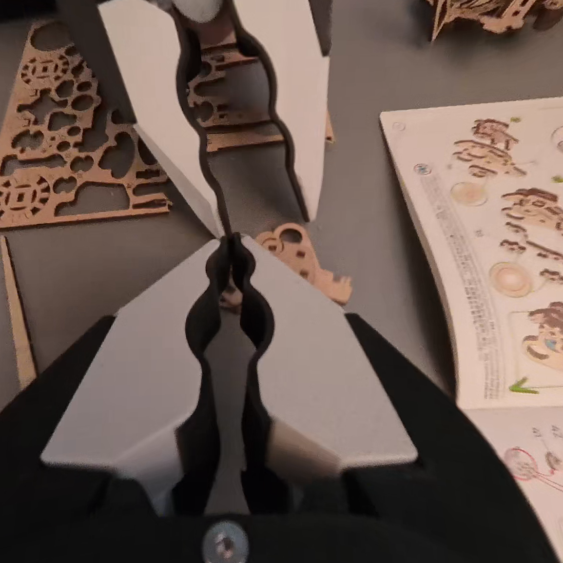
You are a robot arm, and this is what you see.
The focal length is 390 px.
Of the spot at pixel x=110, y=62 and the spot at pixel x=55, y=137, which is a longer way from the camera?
the spot at pixel x=55, y=137
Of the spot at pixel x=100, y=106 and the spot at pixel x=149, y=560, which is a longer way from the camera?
the spot at pixel x=100, y=106
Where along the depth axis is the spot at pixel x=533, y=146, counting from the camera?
approx. 8.0 inches
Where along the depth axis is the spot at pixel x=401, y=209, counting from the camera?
approx. 7.6 inches
